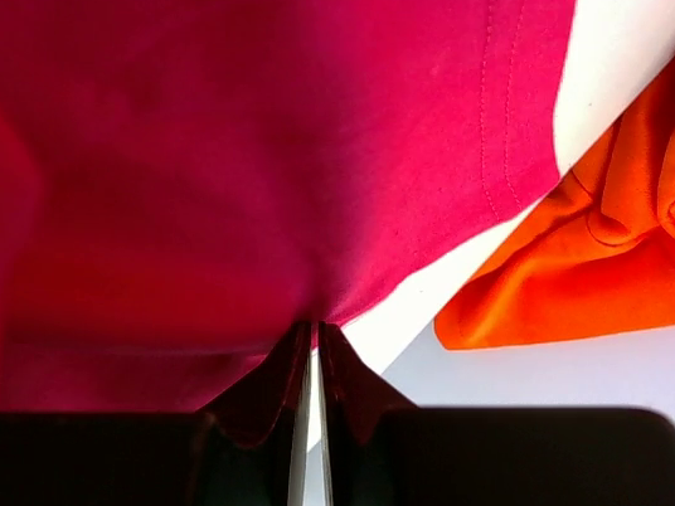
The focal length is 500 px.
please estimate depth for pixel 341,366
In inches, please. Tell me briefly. Pixel 341,366 sits 4.1 inches from the camera.
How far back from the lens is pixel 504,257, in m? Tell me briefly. Seen from the camera, pixel 504,257 lies at a depth of 0.241 meters.
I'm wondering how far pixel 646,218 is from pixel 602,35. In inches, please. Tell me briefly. A string stretched from pixel 602,35 to pixel 646,218 would measure 3.7 inches.
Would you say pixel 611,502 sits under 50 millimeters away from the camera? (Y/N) Y
